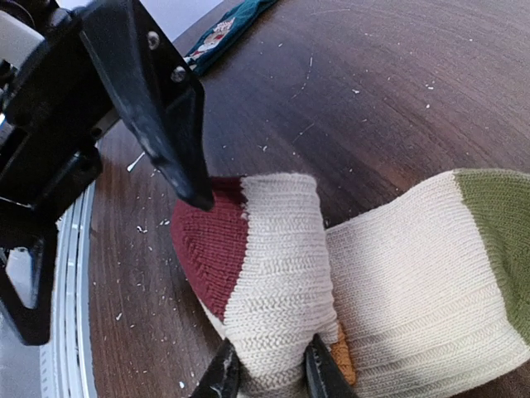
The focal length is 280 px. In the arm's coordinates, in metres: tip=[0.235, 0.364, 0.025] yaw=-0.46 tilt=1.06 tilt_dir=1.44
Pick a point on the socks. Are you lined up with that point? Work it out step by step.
Socks: at (389, 274)
Where the gripper would land, going straight down: (300, 348)
Gap right in the image: about 0.043 m
Gap up in the image: about 0.024 m
Image right, in the arm's axes = (cos(yaw), sin(yaw)) = (cos(-0.46), sin(-0.46)) = (0.896, -0.444)
Image up, in the arm's axes = (-sin(yaw), cos(yaw)) = (0.444, 0.896)
Move = gap right * image right + gap up * image up = 0.043 * (0.896, -0.444) + 0.024 * (0.444, 0.896) = (0.049, 0.002) m
Goal = tip + move = (0.235, 0.364) + (0.049, 0.002) = (0.284, 0.366) m
Length of the move = sqrt(0.049^2 + 0.002^2) = 0.049 m
Lined up (within 0.02 m)? 0.049 >= 0.02, so no
